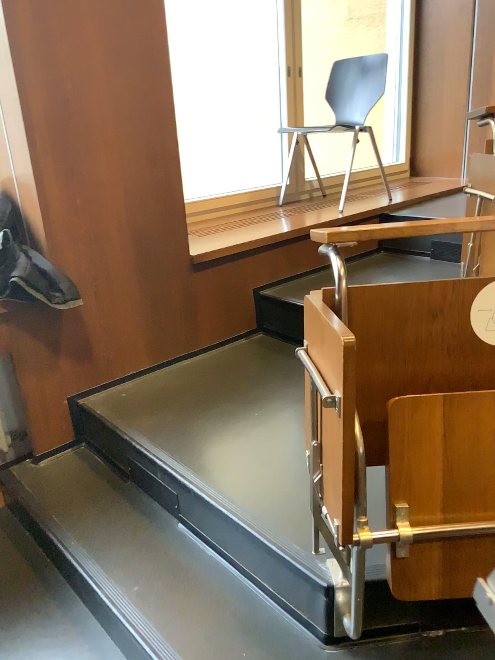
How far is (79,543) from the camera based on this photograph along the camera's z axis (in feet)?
5.50

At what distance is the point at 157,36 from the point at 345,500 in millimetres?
1774

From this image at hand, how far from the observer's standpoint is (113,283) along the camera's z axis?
215 centimetres

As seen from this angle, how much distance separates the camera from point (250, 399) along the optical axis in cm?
213

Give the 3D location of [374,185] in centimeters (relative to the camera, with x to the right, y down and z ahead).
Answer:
(90, -97, 390)

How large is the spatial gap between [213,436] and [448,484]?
0.95 metres

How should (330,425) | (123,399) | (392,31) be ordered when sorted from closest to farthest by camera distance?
1. (330,425)
2. (123,399)
3. (392,31)

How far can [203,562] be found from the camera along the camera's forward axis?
158cm

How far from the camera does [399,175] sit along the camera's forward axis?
13.9 feet

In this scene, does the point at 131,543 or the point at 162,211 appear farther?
the point at 162,211

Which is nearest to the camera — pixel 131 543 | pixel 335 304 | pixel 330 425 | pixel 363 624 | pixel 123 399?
pixel 330 425

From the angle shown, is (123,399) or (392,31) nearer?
(123,399)

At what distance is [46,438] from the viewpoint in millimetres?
2104

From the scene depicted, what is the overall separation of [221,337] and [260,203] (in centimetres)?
115

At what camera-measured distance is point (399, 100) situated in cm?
417

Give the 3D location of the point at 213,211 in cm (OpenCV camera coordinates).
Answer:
(-19, -64, 318)

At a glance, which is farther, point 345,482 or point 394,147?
point 394,147

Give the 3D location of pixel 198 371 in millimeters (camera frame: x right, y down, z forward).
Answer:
(-208, 211, 2389)

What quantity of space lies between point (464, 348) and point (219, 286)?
5.00ft

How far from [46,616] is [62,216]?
1285 millimetres

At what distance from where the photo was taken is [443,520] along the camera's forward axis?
110 cm

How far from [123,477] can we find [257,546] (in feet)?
2.28

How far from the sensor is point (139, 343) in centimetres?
230
